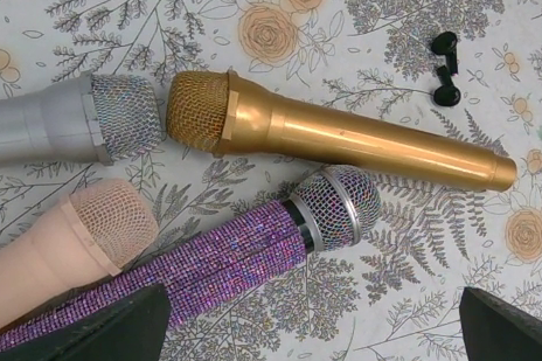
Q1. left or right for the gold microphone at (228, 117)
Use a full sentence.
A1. Compared with the jaws, the gold microphone at (228, 117) is off to the left.

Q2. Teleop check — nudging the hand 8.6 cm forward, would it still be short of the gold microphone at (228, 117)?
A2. yes

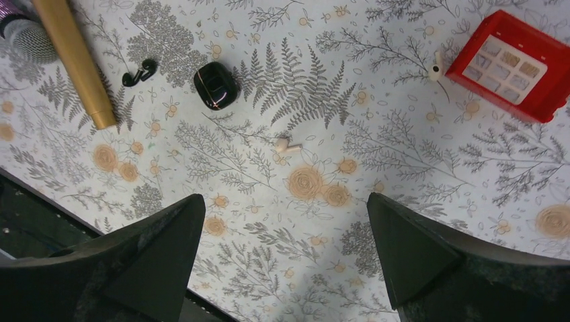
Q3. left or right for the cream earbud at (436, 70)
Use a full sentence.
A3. Compared with the jaws, the cream earbud at (436, 70) is off to the right.

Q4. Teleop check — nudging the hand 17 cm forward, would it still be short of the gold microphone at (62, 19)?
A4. yes

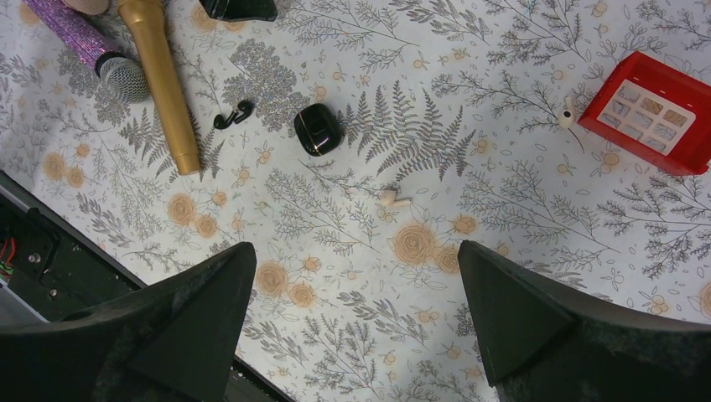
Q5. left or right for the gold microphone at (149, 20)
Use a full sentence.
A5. Compared with the jaws, the gold microphone at (149, 20) is off to the left.

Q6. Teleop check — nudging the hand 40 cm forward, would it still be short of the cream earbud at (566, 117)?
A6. no

